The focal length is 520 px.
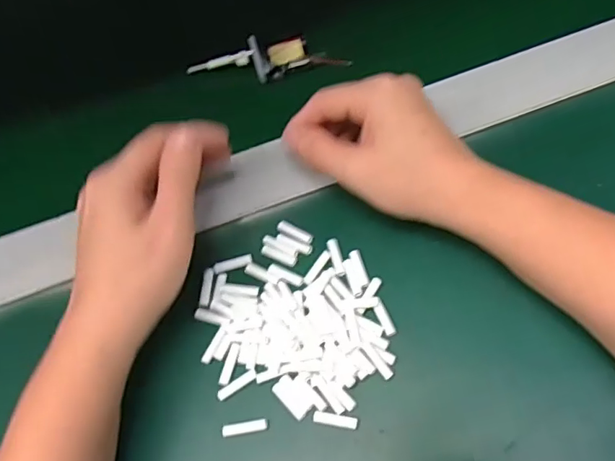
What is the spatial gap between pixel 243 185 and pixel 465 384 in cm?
18.6

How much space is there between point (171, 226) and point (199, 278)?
0.06m

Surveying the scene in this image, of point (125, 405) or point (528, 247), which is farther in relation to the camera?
point (125, 405)

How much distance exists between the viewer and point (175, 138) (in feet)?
0.90

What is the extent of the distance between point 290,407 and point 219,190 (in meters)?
0.15

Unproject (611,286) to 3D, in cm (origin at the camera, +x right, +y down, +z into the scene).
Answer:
(14.1, 2.6, 23.1)

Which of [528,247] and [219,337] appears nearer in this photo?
[528,247]

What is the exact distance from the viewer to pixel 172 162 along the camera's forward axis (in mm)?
271

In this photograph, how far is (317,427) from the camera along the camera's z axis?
0.27 metres

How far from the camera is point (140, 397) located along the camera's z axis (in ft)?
0.94

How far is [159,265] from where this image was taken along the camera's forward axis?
26.3 cm

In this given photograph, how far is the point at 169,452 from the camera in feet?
0.90

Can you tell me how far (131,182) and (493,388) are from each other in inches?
8.45

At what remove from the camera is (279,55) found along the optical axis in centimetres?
40.8

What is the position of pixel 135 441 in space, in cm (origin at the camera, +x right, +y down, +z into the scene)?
(-8.9, 11.0, 27.8)

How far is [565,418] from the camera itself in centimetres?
25.3

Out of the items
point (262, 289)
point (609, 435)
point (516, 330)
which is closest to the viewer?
point (609, 435)

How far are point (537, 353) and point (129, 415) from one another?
0.22 meters

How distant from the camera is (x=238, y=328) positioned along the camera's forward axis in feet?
0.98

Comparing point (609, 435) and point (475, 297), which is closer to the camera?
point (609, 435)

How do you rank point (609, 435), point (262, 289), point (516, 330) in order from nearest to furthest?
point (609, 435) < point (516, 330) < point (262, 289)

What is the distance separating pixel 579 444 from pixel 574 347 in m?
0.05

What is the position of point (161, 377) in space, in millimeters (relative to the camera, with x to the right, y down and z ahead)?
(-80, 81, 293)
